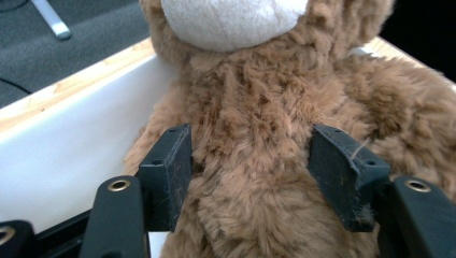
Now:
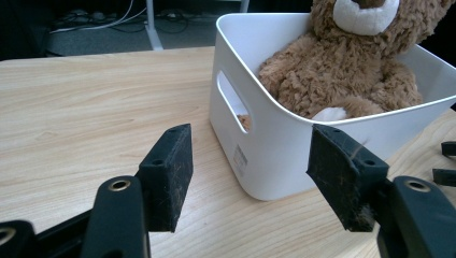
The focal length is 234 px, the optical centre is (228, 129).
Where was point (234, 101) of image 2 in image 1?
hidden
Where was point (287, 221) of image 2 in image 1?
out of view
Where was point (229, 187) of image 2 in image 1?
out of view
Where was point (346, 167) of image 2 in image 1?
on the gripper
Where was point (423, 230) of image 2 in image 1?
on the gripper
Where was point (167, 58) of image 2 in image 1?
[3, 129]
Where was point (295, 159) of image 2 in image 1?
out of view
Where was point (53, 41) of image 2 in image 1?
out of view
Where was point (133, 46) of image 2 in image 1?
[24, 31]
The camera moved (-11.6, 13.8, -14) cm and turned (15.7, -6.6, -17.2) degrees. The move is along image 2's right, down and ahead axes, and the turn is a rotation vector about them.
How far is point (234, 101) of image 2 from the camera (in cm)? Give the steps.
Match in image 1: hidden, so can't triangulate
Depth ≈ 36.0 cm
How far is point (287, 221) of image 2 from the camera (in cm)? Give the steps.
Match in image 1: out of view, so can't triangulate
Depth ≈ 26.7 cm
